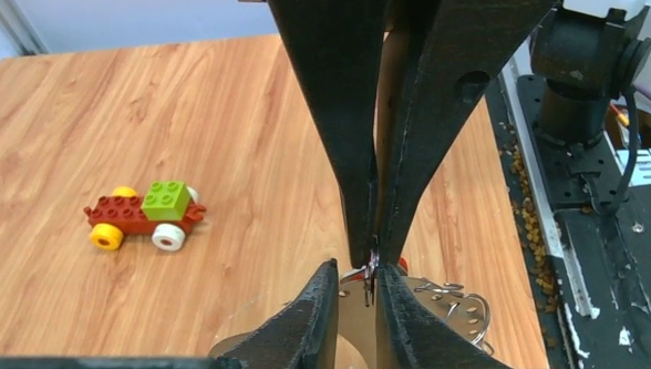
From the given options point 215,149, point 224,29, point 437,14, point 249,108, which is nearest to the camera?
point 437,14

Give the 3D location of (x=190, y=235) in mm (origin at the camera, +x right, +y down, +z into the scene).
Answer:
(-129, 50, 471)

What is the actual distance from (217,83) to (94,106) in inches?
6.40

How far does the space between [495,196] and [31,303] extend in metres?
0.438

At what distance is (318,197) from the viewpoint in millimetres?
480

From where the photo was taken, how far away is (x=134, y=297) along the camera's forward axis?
43.1cm

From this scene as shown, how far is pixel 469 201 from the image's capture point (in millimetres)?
447

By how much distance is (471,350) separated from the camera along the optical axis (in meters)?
0.080

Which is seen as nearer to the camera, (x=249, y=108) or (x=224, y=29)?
(x=249, y=108)

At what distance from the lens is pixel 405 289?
0.384ft

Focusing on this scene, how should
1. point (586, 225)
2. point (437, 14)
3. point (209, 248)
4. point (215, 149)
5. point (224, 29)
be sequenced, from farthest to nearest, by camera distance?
point (224, 29) → point (215, 149) → point (209, 248) → point (586, 225) → point (437, 14)

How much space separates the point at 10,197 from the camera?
0.551 m

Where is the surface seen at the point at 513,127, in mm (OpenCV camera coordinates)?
(207, -62, 518)

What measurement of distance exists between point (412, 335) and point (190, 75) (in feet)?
2.102

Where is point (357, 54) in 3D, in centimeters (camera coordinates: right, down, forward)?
(0.6, -2.4, 9.2)

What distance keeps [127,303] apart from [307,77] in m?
0.393

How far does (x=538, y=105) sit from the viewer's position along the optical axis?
509mm

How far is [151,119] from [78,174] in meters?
0.108

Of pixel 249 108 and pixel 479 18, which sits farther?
pixel 249 108

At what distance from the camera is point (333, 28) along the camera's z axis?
0.280 ft

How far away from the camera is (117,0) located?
0.769 metres

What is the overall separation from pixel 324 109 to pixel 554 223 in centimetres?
37.5

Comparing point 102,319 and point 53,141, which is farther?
point 53,141
